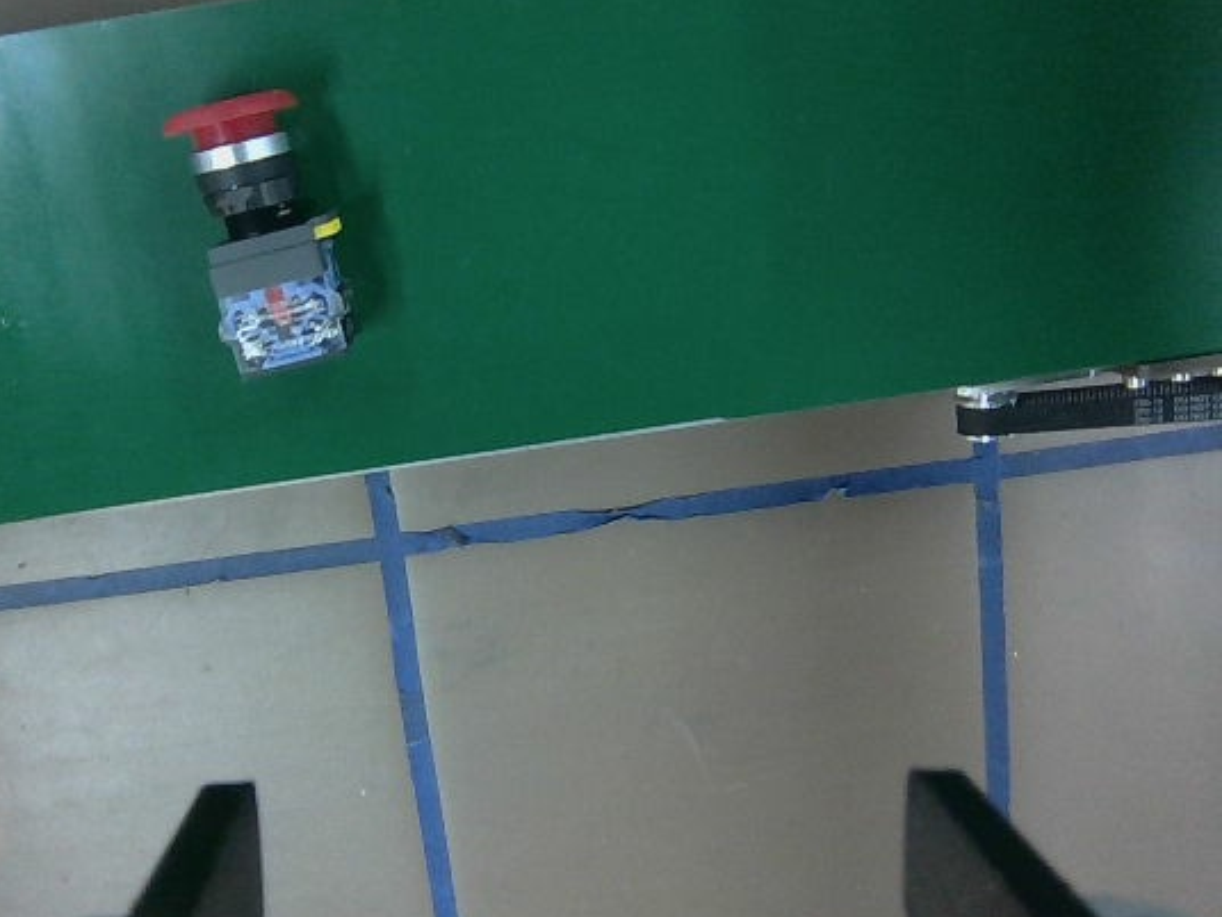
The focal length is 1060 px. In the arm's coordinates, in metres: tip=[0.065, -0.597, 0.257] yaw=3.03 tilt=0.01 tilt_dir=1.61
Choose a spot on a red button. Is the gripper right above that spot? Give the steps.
Red button: pixel (267, 245)
Where the gripper would land: (527, 479)
Offset right in the image ≈ -0.078 m
Offset up in the image ≈ 0.090 m
Image right, in the arm's axes = (cos(yaw), sin(yaw)) = (cos(3.03), sin(3.03)) = (-0.994, 0.111)
Image up, in the arm's axes = (-sin(yaw), cos(yaw)) = (-0.111, -0.994)
Move = offset right × image right + offset up × image up = -0.078 × (-0.994, 0.111) + 0.090 × (-0.111, -0.994) = (0.068, -0.098) m
Target = tip + move = (0.065, -0.597) + (0.068, -0.098) = (0.133, -0.695) m
Distance to move = √(0.068² + (-0.098)²) = 0.119 m
Lined up (within 0.02 m)? 0.119 ≥ 0.02, so no
